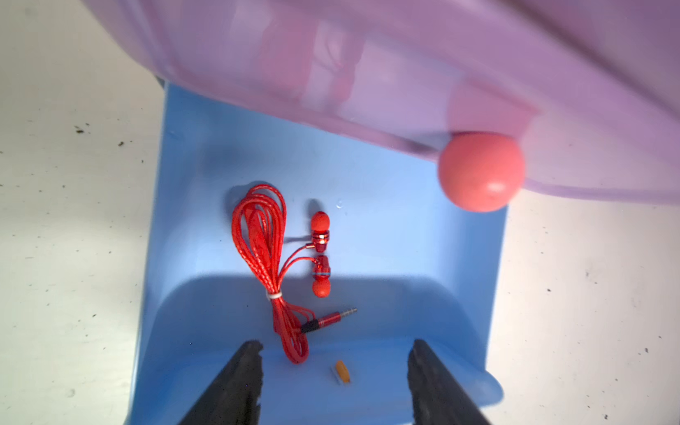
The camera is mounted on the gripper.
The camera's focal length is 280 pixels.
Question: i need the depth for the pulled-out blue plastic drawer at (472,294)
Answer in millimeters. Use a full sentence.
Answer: The depth of the pulled-out blue plastic drawer at (472,294) is 202mm.

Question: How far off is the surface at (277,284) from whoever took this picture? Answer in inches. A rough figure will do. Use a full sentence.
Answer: In this image, the depth of the surface at (277,284) is roughly 7in.

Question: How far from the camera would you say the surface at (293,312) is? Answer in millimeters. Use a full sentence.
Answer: The camera is separated from the surface at (293,312) by 181mm.

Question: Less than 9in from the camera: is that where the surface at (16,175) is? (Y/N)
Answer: Y

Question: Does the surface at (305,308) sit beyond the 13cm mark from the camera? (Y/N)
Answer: Y

